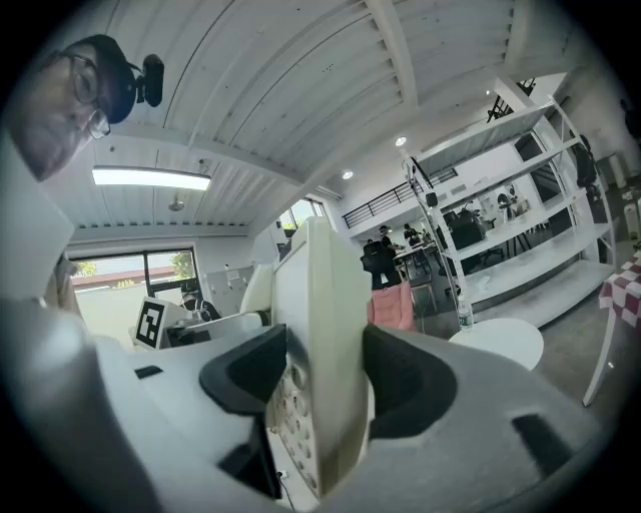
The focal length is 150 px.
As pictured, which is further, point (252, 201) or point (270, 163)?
point (252, 201)

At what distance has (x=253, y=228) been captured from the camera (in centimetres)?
317.7

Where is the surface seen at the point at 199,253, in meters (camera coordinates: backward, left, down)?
(-2.442, 2.340, 0.040)

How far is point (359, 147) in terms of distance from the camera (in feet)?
5.732

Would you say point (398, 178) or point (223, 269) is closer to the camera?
point (223, 269)

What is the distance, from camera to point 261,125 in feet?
4.149

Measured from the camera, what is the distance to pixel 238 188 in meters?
2.083

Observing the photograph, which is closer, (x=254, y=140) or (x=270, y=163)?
(x=254, y=140)

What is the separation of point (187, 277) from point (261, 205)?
2.036 m

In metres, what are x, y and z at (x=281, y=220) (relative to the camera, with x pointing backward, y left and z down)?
(-4.915, 1.329, -1.041)

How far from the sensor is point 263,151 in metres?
1.631

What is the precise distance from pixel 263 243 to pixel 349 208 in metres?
5.424

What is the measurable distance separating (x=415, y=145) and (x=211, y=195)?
702.6 cm

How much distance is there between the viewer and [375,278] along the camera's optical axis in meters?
2.347

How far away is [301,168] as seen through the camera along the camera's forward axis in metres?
2.204

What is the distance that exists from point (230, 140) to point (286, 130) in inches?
25.27

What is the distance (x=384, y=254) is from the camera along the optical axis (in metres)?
2.228

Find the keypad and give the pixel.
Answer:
(285, 406)
